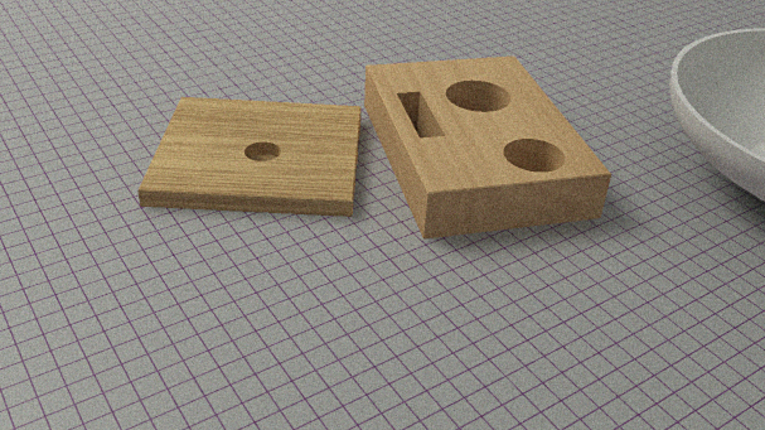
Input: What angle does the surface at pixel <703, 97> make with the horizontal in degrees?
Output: 39
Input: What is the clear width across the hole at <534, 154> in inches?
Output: 1.0
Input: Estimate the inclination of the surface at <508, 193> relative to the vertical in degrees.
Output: 0
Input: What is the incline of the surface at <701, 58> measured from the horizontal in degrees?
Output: 70
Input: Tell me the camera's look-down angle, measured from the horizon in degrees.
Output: 37
